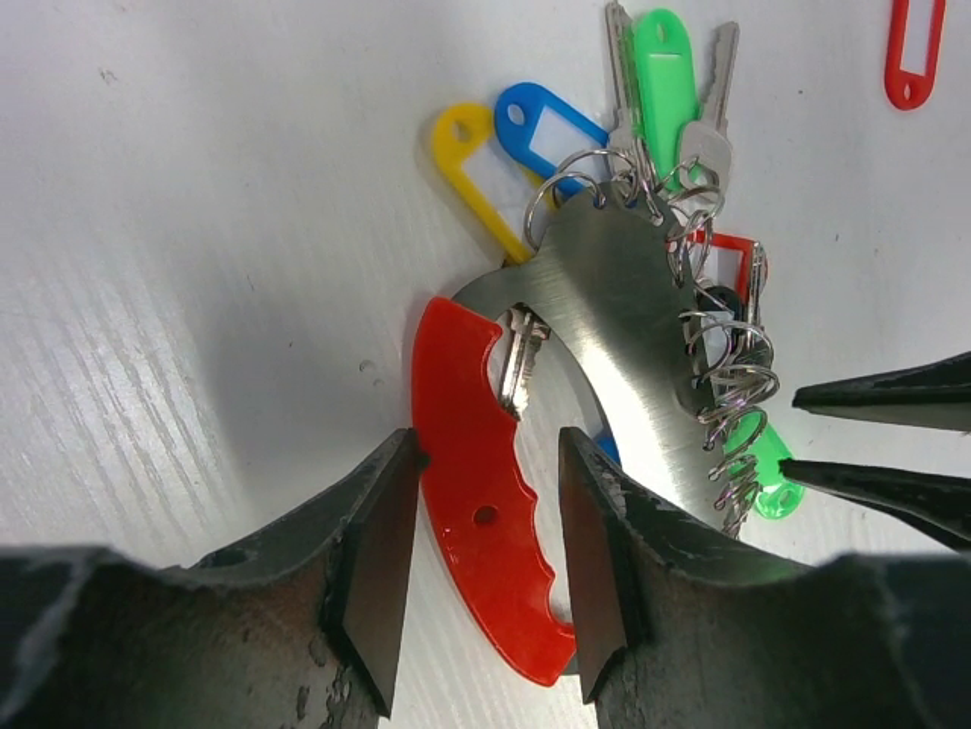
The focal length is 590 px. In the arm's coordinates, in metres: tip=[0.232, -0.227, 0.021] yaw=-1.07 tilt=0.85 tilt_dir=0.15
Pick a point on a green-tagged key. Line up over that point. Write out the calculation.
Green-tagged key: at (662, 46)
Going straight down, the gripper lands at: (478, 435)
Error right in the image ≈ 0.054 m
Error up in the image ≈ 0.104 m
Image right, in the arm's axes = (cos(yaw), sin(yaw)) = (cos(-1.07), sin(-1.07)) = (0.480, -0.877)
Image up, in the arm's axes = (-sin(yaw), cos(yaw)) = (0.877, 0.480)
Move = error right × image right + error up × image up = 0.054 × (0.480, -0.877) + 0.104 × (0.877, 0.480) = (0.117, 0.003) m
Goal = tip + move = (0.232, -0.227) + (0.117, 0.003) = (0.349, -0.224) m
Distance to move = √(0.117² + 0.003²) = 0.117 m
Lined up already (within 0.02 m)? 0.117 ≥ 0.02, so no
